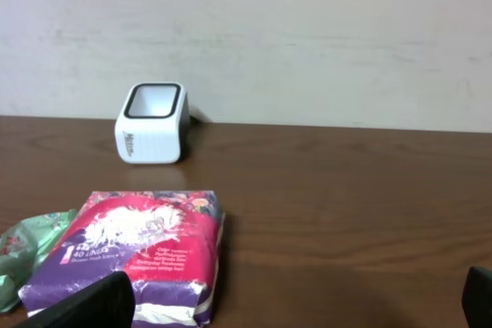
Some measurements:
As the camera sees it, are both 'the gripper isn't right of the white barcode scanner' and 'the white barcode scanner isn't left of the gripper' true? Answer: No
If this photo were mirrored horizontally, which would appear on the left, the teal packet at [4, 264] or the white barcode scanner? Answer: The white barcode scanner
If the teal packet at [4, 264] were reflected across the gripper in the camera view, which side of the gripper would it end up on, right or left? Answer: Right
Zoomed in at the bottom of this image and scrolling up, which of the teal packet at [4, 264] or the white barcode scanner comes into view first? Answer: The teal packet
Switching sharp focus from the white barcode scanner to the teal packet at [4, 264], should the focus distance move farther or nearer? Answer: Nearer
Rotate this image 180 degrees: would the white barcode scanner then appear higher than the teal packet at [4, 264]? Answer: No
